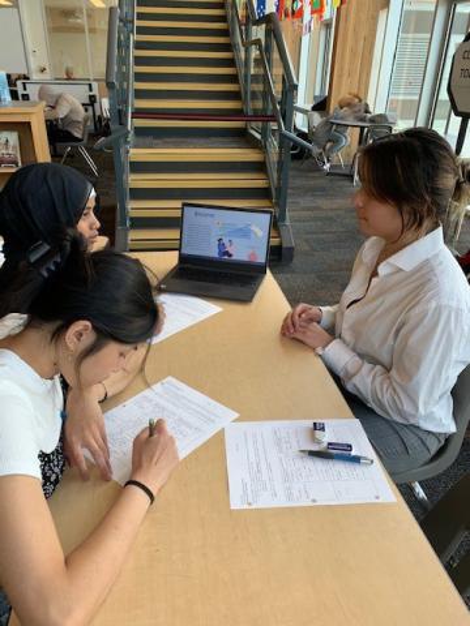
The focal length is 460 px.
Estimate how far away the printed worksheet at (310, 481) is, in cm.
84.7
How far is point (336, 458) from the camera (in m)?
0.864
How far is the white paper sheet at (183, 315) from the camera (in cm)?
143.5
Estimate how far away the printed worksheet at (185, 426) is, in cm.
98.0
